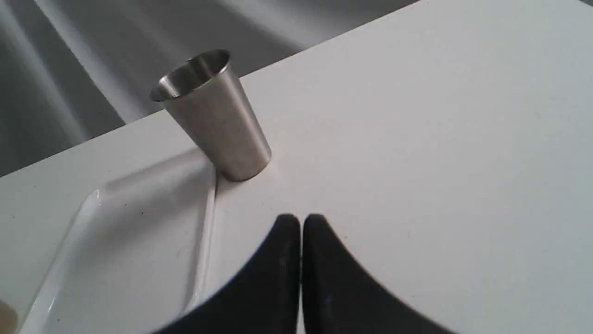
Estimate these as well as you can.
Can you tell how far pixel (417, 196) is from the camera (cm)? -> 34 centimetres
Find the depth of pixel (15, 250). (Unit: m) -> 0.51 metres
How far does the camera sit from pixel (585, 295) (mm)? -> 238 millimetres
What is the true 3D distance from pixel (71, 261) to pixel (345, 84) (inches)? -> 15 inches
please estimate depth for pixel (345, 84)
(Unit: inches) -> 21 inches
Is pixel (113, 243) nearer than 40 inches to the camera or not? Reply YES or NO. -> YES
